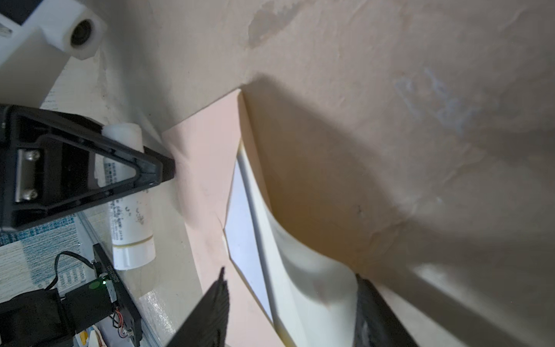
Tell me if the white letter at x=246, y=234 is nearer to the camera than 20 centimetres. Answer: Yes.
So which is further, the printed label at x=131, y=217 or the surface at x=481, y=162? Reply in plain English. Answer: It's the printed label at x=131, y=217.
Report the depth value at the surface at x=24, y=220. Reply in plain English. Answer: Depth: 15.5 centimetres.
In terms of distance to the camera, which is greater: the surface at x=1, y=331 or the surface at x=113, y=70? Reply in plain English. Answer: The surface at x=1, y=331, it's more distant.
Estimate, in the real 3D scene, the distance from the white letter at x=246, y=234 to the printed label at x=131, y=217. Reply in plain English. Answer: Roughly 8.3 centimetres in a straight line.
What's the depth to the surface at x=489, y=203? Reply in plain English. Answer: 7.1 centimetres from the camera.
